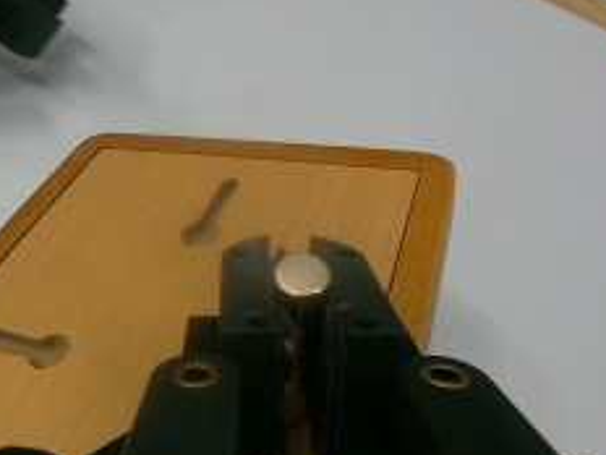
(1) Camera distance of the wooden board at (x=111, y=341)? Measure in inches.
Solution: 4.1 inches.
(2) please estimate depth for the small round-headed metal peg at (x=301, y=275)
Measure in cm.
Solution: 9.1 centimetres.
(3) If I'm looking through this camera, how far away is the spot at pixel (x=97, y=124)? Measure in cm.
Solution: 25.5 centimetres.
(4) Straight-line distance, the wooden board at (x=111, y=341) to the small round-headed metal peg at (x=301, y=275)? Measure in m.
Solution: 0.041 metres.
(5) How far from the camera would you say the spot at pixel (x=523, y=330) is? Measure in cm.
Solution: 21.0 centimetres.
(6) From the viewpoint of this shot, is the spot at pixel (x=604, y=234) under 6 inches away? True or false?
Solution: False.
